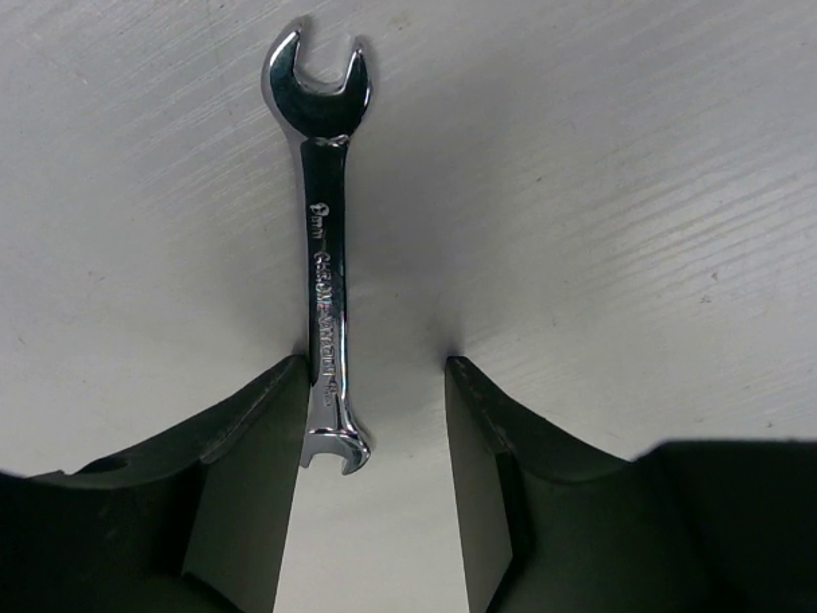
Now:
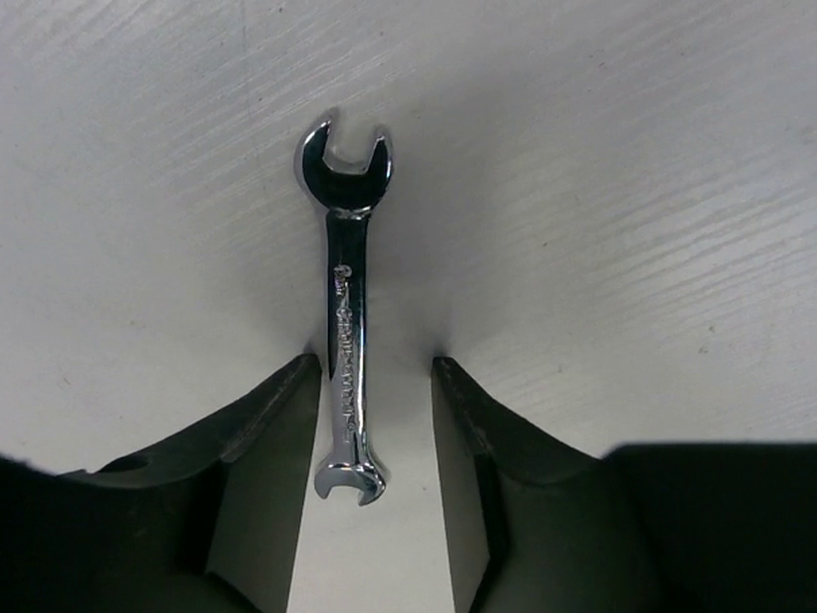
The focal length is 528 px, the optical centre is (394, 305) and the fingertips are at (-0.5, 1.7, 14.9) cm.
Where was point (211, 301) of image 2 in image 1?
[177, 250]
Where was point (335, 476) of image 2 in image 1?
[316, 443]
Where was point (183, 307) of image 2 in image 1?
[145, 255]
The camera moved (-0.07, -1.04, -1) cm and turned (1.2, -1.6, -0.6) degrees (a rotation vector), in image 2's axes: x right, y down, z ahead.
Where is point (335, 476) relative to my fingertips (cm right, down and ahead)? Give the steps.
Match in image 1: (316, 443)
Lens distortion: small
Without the rotation = (316, 443) rotated by (-1.2, 1.6, 0.6) degrees = (329, 454)
Shift in y = 454 − 476 = -22 px
Pixels from centre = 454 − 305 = 149 px
Depth = (focal length × move down − pixels from centre × move ahead) ÷ shift = (528 × (-1.04) − 149 × (-1)) ÷ (-22) = (-549.12 − (-149)) ÷ (-22) = -400.12 ÷ (-22) = 18.2 cm
Right of the camera = (x − centre x) × depth ÷ focal length = (335 − 394) × 18.2 ÷ 528 = -2.0 cm
Down from the camera = (y − centre y) × depth ÷ focal length = (476 − 305) × 18.2 ÷ 528 = 5.9 cm
From the fingertips = (right, down, depth) − fingertips = (-2.0, 5.9, 18.2) − (-0.5, 1.7, 14.9) = (-1.5, 4.2, 3.3) cm
Between the fingers? no
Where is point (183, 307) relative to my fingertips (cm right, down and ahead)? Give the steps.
Match in image 1: (145, 255)
Lens distortion: small
Without the rotation = (145, 255) rotated by (-1.2, 1.6, 0.6) degrees = (164, 264)
Shift in y = 264 − 307 = -43 px
Pixels from centre = 264 − 305 = -41 px
Depth = (focal length × move down − pixels from centre × move ahead) ÷ shift = (528 × (-1.04) − (-41) × (-1)) ÷ (-43) = (-549.12 − 41) ÷ (-43) = -590.12 ÷ (-43) = 13.7 cm
Right of the camera = (x − centre x) × depth ÷ focal length = (183 − 394) × 13.7 ÷ 528 = -5.5 cm
Down from the camera = (y − centre y) × depth ÷ focal length = (307 − 305) × 13.7 ÷ 528 = 0.1 cm
From the fingertips = (right, down, depth) − fingertips = (-5.5, 0.1, 13.7) − (-0.5, 1.7, 14.9) = (-5.0, -1.6, -1.2) cm
Between the fingers? no
